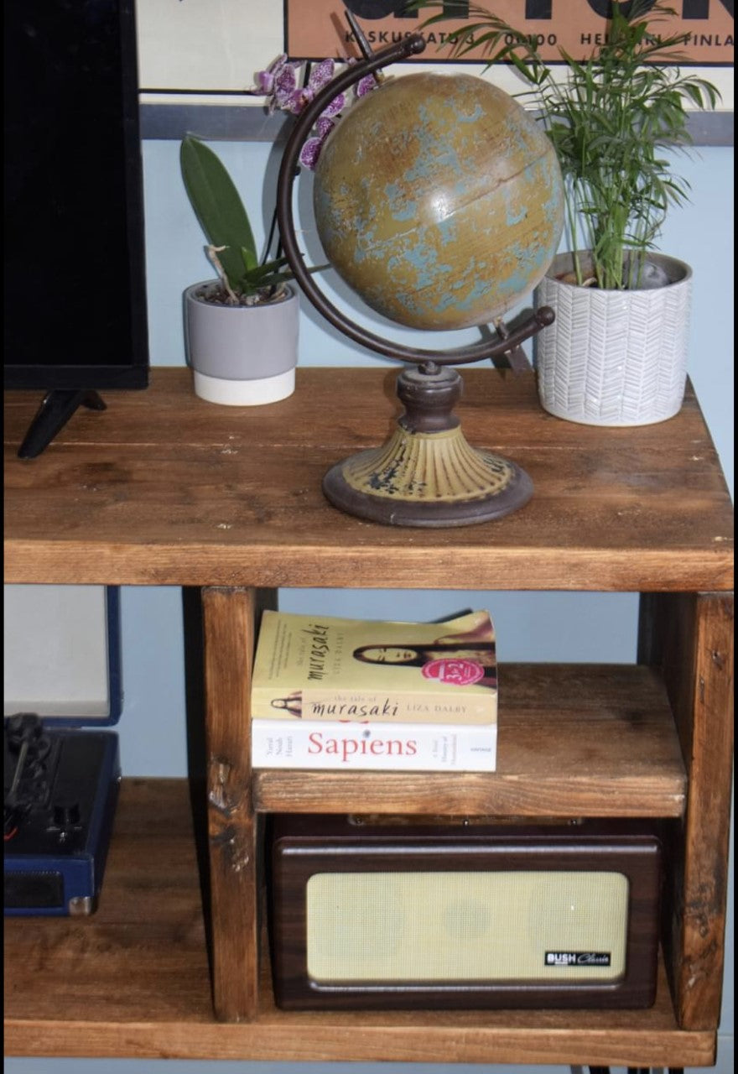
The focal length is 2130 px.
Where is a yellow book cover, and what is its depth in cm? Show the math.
Location: (376, 669)
Edges: (253, 669), (496, 671)
Size in pixels = sqrt((496 - 253)**2 + (671 - 669)**2) = 243 px
Physical size ~ 19.8 cm
Distance = focal length * physical size / size in pixels = 2130 * 19.8 / 243 = 173.6 cm
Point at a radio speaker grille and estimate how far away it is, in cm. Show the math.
Location: (465, 926)
Edges: (307, 929), (626, 926)
Size in pixels = sqrt((626 - 307)**2 + (929 - 926)**2) = 319 px
Physical size ~ 26.8 cm
Distance = focal length * physical size / size in pixels = 2130 * 26.8 / 319 = 178.9 cm
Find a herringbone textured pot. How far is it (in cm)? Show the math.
Location: (612, 348)
Edges: (540, 398), (690, 296)
Size in pixels = sqrt((690 - 540)**2 + (398 - 296)**2) = 181 px
Physical size ~ 15.6 cm
Distance = focal length * physical size / size in pixels = 2130 * 15.6 / 181 = 183.6 cm
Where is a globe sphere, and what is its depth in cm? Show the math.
Location: (438, 201)
Edges: (391, 79), (485, 323)
Size in pixels = sqrt((485 - 391)**2 + (323 - 79)**2) = 261 px
Physical size ~ 19.8 cm
Distance = focal length * physical size / size in pixels = 2130 * 19.8 / 261 = 161.6 cm
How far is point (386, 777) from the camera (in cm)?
171.4
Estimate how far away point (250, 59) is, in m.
1.92
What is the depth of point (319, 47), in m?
1.91
